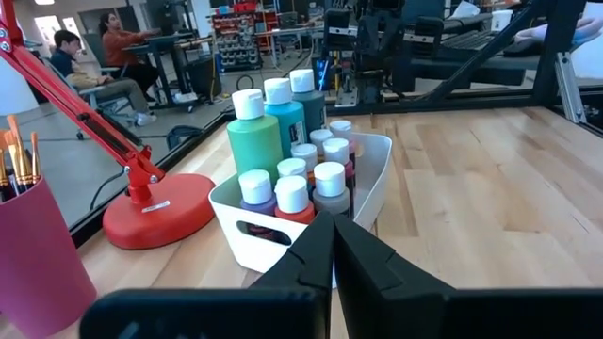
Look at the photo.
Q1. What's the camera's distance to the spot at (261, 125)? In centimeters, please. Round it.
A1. Roughly 27 centimeters from the viewpoint.

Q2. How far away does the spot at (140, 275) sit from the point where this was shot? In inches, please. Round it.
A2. Roughly 13 inches from the viewpoint.

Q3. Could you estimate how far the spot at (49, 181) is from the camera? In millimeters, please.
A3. Looks like 2101 millimeters.

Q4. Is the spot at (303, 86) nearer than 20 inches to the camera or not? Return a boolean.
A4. True

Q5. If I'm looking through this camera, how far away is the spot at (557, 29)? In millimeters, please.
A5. It's roughly 581 millimeters from the lens.

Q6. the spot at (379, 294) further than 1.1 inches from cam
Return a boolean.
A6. True

